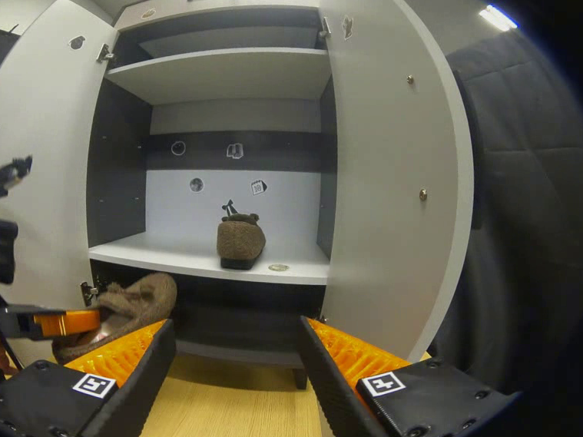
Operator: For this photo, is the surface at (328, 106) or the surface at (103, 205) closer to the camera? Tell me briefly.
Robot: The surface at (103, 205), it seems.
Operator: Tell me: the surface at (276, 339) or the surface at (296, 152), which is nearer the camera? Answer in a sentence.
Robot: The surface at (276, 339) is nearer the lens.
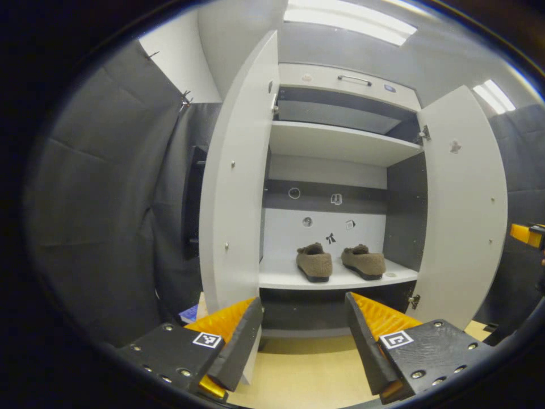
Operator: For this photo, is the surface at (265, 274) or the surface at (259, 134) closer to the camera? Tell me briefly.
Robot: The surface at (259, 134), it seems.
Operator: Tell me: the surface at (317, 305) or the surface at (175, 256), which is nearer the camera? Answer in a sentence.
Robot: The surface at (317, 305) is nearer the lens.
